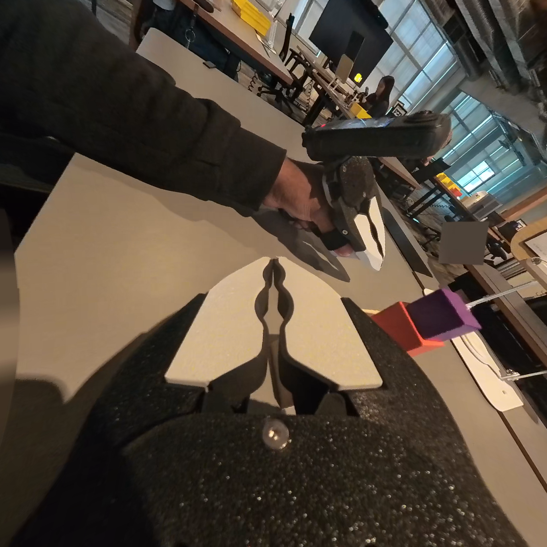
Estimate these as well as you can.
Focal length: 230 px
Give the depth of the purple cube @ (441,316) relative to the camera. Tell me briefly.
It's 0.115m away.
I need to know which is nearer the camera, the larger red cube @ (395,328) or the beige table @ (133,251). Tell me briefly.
It looks like the larger red cube is nearer.
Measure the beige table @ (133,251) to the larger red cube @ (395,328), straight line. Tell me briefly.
0.196m
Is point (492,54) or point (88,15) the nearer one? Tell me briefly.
The nearer one is point (88,15).
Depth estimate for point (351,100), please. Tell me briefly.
Somewhere near 3.507m.
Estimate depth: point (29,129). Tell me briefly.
The camera is 0.207m from point (29,129).
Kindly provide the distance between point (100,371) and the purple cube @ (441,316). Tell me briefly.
It's about 0.188m.
